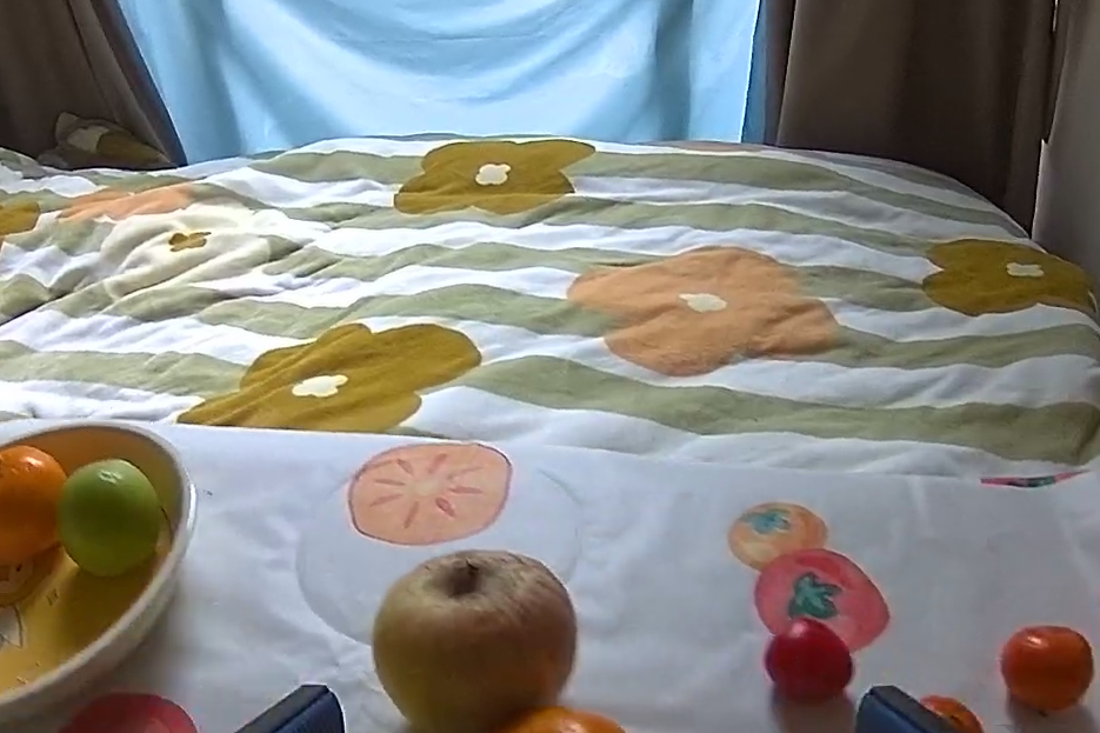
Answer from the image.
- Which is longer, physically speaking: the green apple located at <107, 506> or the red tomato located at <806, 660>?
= green apple
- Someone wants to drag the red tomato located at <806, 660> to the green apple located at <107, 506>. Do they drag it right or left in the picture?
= left
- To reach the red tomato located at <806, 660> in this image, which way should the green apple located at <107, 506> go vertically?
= down
